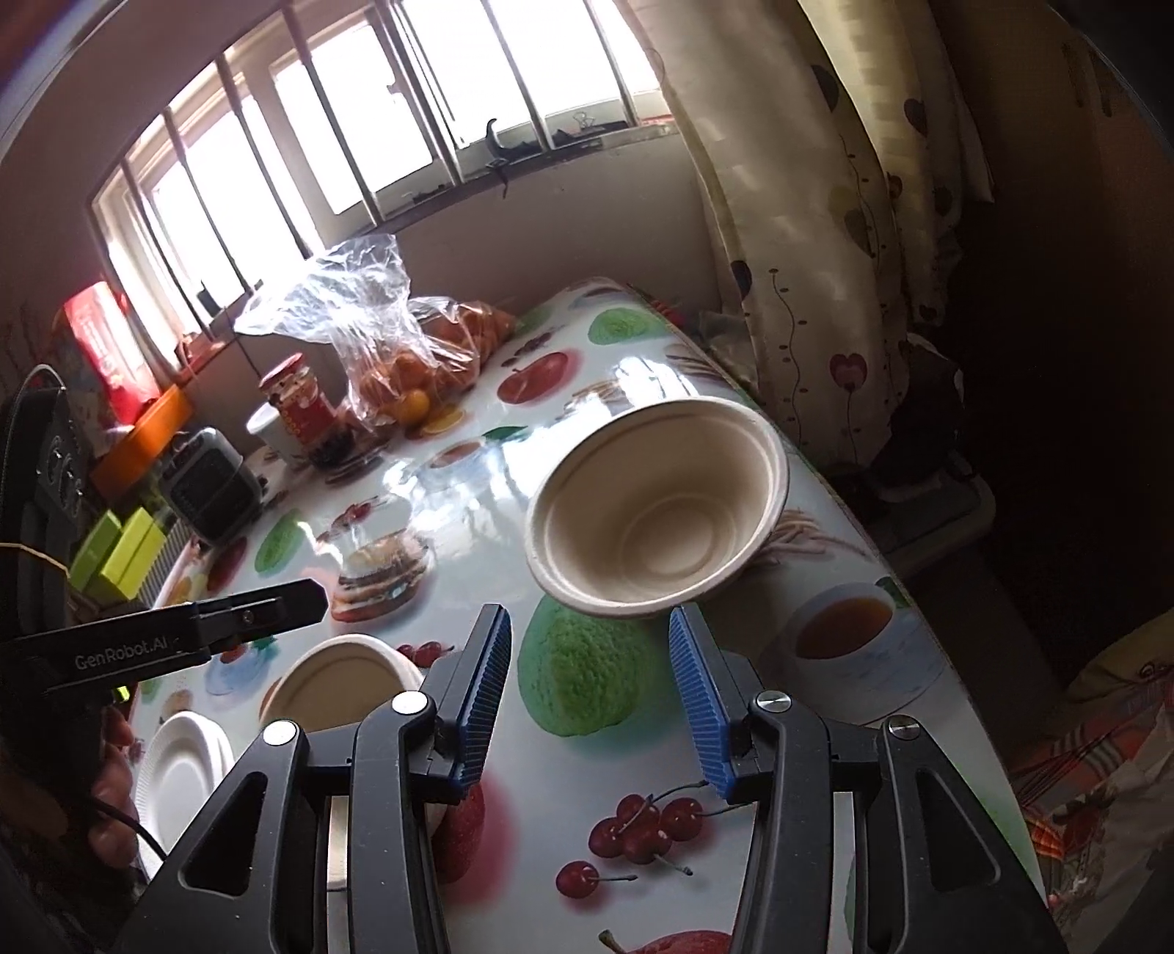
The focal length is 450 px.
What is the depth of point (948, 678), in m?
0.139
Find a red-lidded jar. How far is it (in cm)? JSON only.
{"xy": [291, 389], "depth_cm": 41.9}
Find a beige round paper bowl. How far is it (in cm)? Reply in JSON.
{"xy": [662, 505], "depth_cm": 25.8}
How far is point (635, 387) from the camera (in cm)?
35.8
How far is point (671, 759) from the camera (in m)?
0.165
